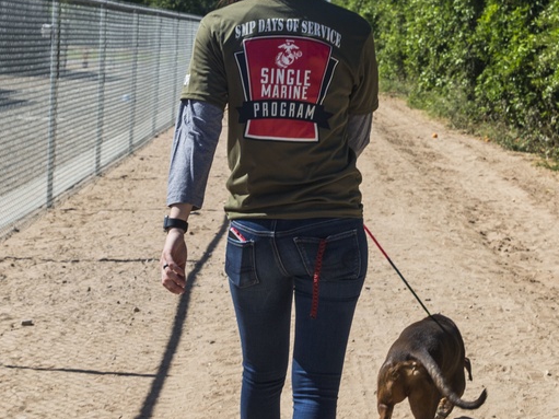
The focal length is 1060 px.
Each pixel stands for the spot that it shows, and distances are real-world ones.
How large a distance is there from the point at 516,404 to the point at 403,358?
1.15m

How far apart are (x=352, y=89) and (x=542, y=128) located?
558 inches

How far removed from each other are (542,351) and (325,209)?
3.36m

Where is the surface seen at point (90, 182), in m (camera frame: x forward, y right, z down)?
(12.13, -2.15, -0.31)

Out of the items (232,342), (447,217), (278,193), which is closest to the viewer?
(278,193)

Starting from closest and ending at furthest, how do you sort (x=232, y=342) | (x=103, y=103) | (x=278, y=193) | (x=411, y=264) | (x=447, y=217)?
(x=278, y=193), (x=232, y=342), (x=411, y=264), (x=447, y=217), (x=103, y=103)

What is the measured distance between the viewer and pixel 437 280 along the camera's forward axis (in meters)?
7.71

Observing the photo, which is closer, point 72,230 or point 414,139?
point 72,230

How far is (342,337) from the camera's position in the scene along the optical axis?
3191 mm

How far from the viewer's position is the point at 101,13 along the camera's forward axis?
12.4m

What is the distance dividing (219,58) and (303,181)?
1.39ft

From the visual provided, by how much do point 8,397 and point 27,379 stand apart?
0.29 meters

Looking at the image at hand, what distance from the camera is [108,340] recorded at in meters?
6.06

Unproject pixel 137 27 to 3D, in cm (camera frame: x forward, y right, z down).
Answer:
(1529, -203, -259)

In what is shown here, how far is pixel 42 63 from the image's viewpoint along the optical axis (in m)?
9.94

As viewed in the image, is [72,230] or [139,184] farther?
[139,184]

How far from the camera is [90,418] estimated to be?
4.83 metres

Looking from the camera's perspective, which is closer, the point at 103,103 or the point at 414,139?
the point at 103,103

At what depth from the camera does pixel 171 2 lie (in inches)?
3052

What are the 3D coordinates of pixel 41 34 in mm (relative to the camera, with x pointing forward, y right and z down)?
(9768, -2166, -1589)

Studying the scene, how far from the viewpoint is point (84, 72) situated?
11.9m

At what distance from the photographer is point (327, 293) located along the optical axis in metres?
3.12

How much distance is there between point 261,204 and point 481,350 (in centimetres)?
332
